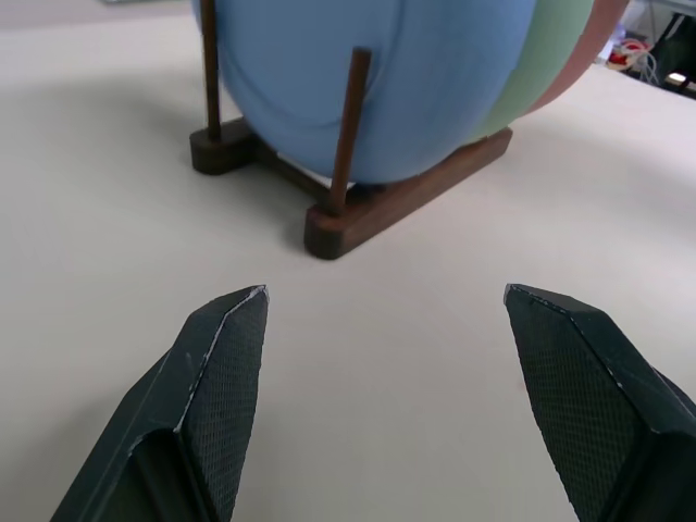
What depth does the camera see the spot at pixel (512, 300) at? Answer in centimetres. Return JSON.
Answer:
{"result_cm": 10}
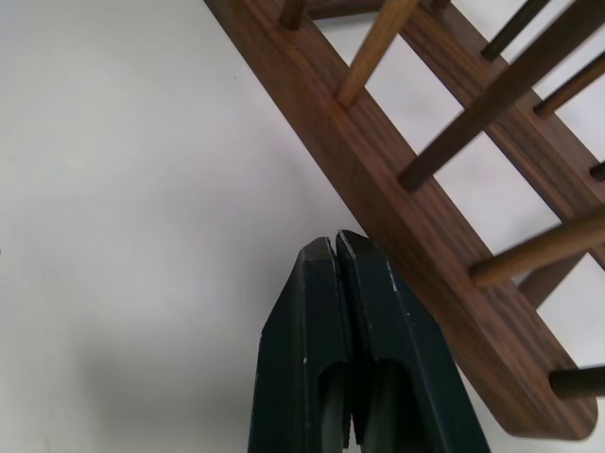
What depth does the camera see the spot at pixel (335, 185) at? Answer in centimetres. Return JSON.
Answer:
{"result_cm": 13}
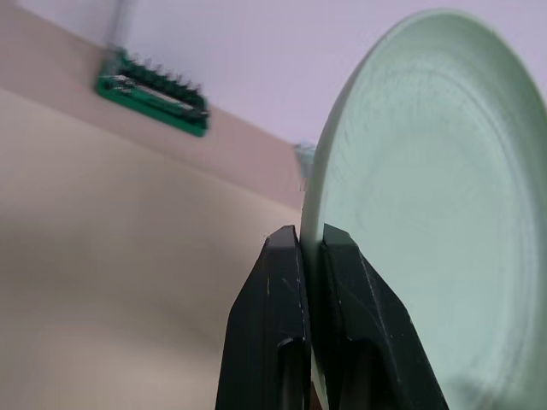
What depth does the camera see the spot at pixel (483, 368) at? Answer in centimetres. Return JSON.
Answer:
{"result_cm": 16}
